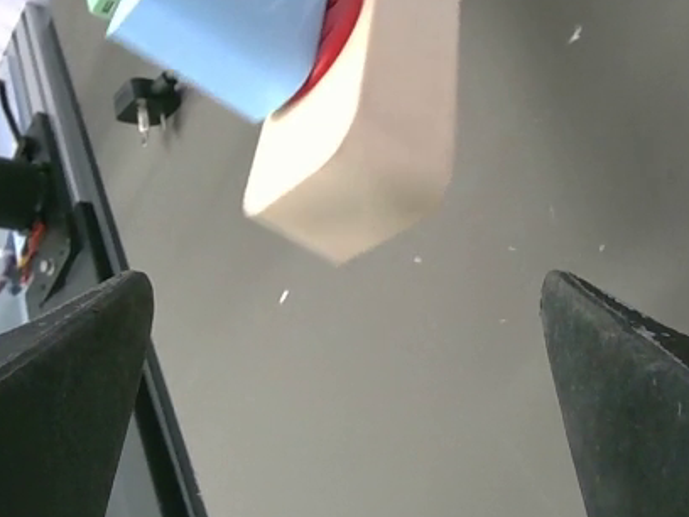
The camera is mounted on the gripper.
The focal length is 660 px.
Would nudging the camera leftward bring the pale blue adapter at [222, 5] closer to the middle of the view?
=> yes
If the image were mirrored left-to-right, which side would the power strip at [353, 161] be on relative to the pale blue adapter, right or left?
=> left
